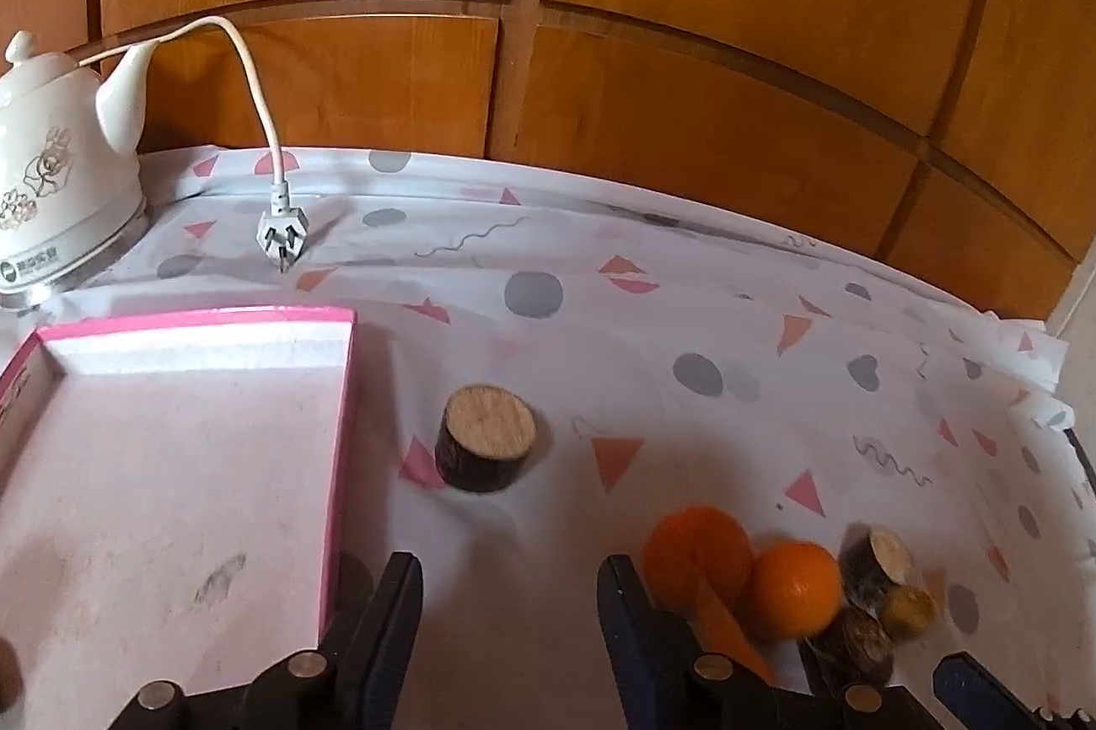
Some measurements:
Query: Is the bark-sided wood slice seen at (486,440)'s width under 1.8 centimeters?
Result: No.
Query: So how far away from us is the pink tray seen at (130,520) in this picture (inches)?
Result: 6.3 inches.
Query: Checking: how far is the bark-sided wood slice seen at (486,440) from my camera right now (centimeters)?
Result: 18.6 centimeters.
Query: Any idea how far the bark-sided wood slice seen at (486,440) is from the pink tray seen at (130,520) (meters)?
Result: 0.144 meters.
